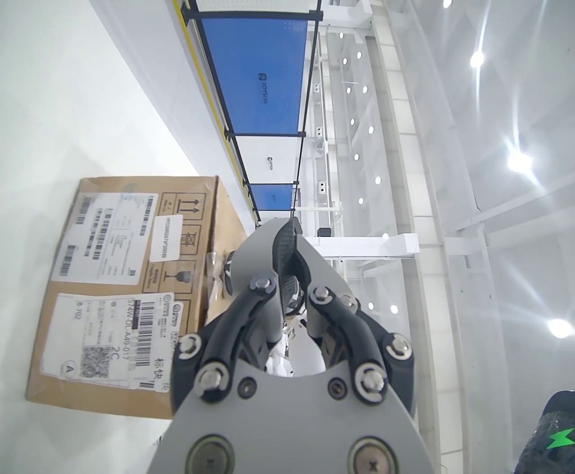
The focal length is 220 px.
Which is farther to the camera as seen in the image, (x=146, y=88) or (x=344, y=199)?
(x=344, y=199)

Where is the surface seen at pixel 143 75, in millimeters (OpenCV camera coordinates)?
(-960, -1039, 1293)

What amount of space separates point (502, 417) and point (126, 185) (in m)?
5.641

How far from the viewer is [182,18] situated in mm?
1644

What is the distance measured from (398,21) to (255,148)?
595.1cm

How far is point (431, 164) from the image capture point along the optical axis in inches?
200.66

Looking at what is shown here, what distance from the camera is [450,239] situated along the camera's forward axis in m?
4.603

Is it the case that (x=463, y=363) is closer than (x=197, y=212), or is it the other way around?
(x=197, y=212)

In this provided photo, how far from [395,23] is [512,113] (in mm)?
4326

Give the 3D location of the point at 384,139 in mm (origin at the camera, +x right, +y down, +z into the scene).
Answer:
(2558, -2733, 5938)

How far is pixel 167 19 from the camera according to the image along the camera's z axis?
146.8 centimetres

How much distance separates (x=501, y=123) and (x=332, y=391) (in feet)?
17.997

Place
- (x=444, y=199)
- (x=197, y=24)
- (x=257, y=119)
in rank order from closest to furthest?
(x=197, y=24)
(x=257, y=119)
(x=444, y=199)

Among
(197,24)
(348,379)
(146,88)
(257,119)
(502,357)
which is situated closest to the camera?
(348,379)

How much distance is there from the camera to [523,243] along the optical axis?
319.7 centimetres

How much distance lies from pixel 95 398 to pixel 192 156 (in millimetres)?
2302

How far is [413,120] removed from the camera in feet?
17.825

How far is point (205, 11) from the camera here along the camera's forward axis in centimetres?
165.5

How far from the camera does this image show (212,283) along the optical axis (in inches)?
8.15

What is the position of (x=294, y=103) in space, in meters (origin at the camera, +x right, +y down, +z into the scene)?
(0.024, -1.644, 2.594)

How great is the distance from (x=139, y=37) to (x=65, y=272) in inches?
69.79

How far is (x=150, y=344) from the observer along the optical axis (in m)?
0.178

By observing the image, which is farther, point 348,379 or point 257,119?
point 257,119
